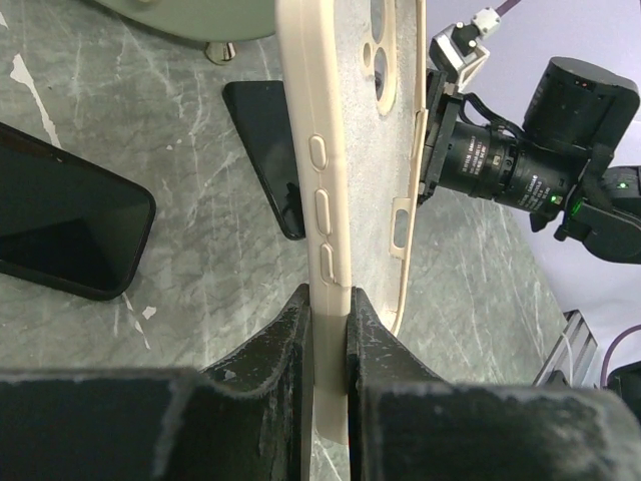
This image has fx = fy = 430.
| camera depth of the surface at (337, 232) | 9.9 cm |
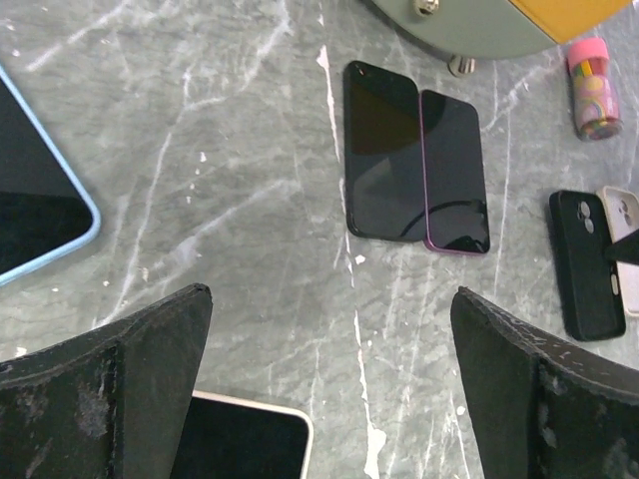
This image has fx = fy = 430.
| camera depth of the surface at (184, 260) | 26.1 cm |
